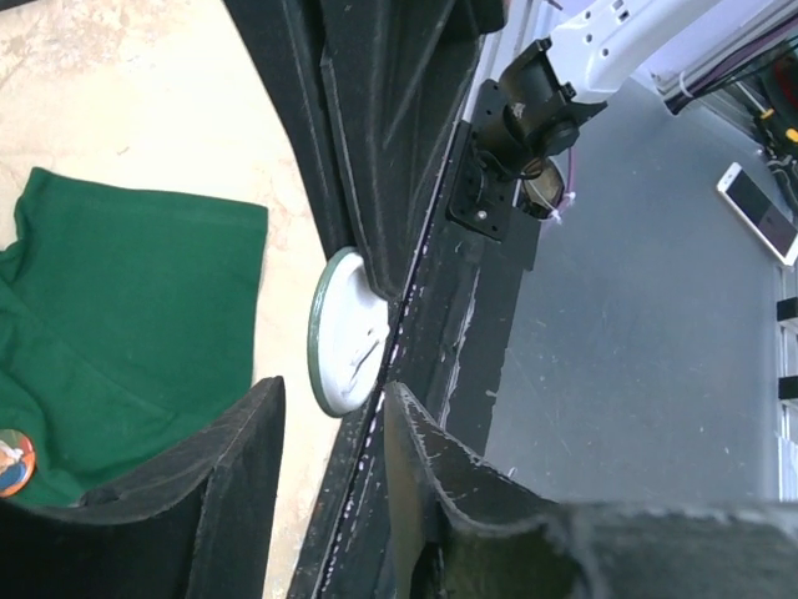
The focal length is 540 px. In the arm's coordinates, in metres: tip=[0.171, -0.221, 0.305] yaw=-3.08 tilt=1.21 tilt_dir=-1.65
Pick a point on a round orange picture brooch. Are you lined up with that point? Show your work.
Round orange picture brooch: pixel (0, 462)
Spot straight below the gripper: (334, 390)
Error right in the image ≈ -0.141 m
Error up in the image ≈ -0.007 m
Image right, in the arm's axes = (cos(yaw), sin(yaw)) = (cos(-3.08), sin(-3.08)) = (-0.998, -0.062)
Image up, in the arm's axes = (-sin(yaw), cos(yaw)) = (0.062, -0.998)
Move = error right * image right + error up * image up = -0.141 * (-0.998, -0.062) + (-0.007) * (0.062, -0.998) = (0.140, 0.016) m
New position = tip + move = (0.171, -0.221) + (0.140, 0.016) = (0.311, -0.205) m
Length of the move = sqrt(0.140^2 + 0.016^2) = 0.141 m
Lined up (within 0.02 m)? 0.141 >= 0.02, so no
